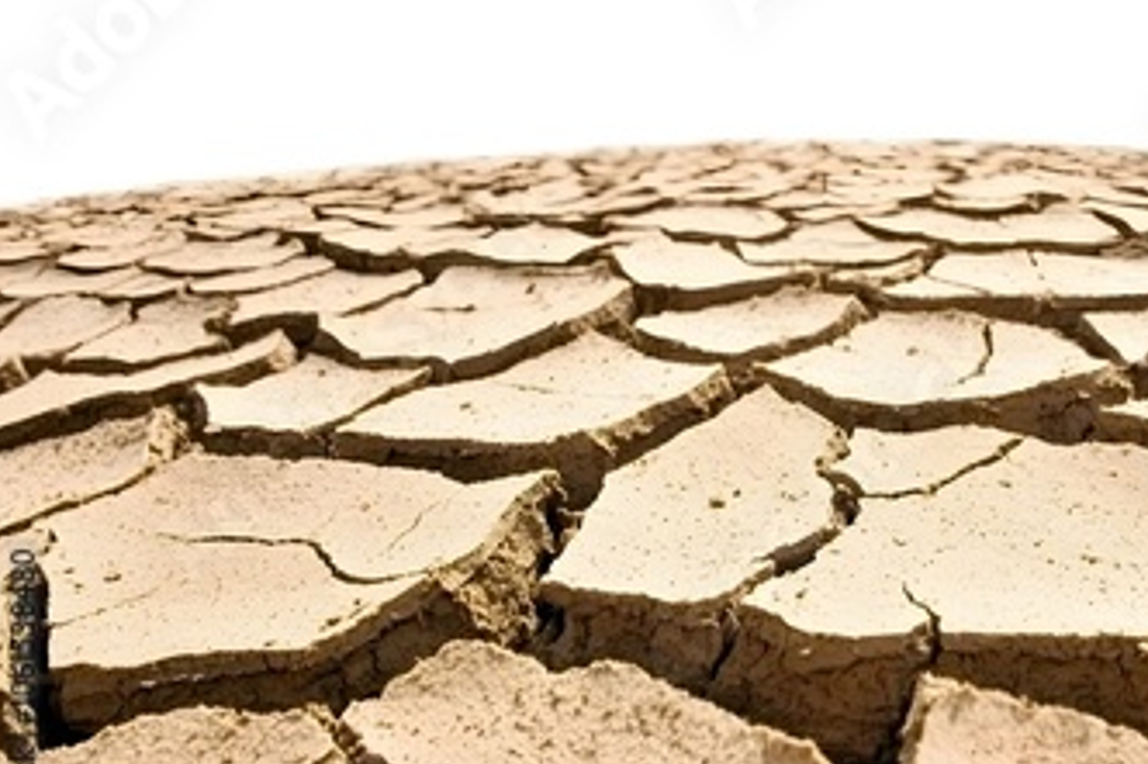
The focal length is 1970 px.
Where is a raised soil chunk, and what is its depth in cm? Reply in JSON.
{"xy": [299, 572], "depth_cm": 91.5}
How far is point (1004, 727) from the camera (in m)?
0.771
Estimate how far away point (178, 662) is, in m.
0.840
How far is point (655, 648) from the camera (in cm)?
85.0
